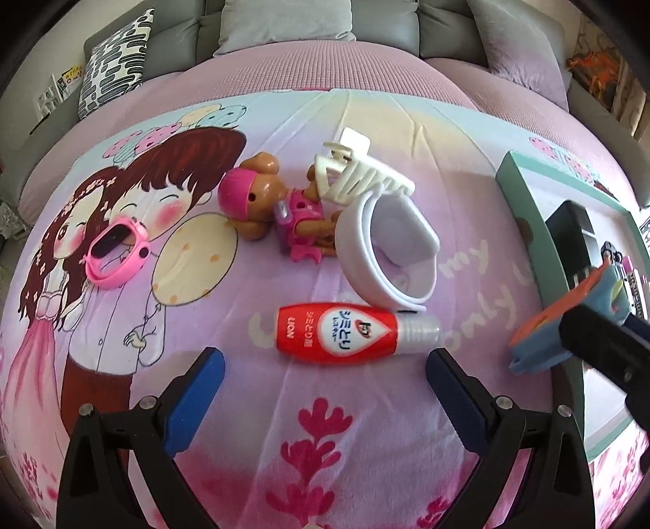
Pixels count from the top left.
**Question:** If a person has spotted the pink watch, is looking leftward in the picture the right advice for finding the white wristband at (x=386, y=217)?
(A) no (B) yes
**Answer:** A

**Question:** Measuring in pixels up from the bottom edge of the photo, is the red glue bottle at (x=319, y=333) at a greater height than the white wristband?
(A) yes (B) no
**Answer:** B

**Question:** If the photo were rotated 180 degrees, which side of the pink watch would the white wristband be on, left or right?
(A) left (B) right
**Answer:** A

